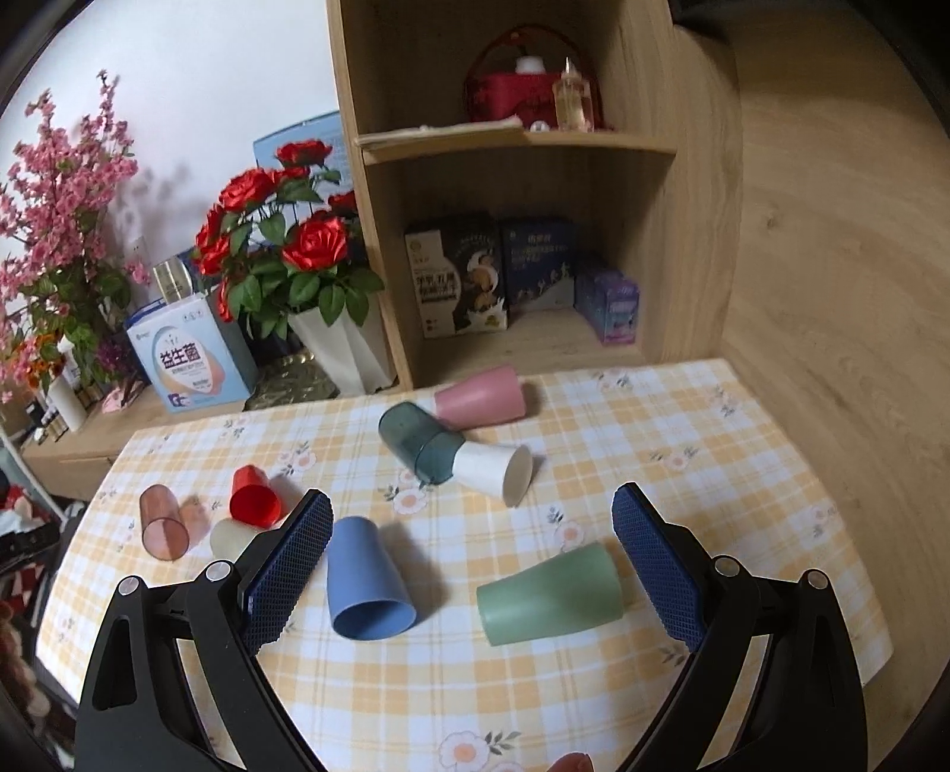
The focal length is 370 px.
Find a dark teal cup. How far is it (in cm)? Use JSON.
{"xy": [419, 442], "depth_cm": 38.4}
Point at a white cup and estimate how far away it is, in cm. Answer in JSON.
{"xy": [496, 472], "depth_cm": 34.6}
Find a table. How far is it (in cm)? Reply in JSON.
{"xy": [683, 427], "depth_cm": 42.9}
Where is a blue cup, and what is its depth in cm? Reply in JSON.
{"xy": [369, 579], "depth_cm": 25.4}
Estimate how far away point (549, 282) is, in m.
0.758
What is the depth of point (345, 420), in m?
0.527
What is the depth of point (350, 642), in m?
0.264
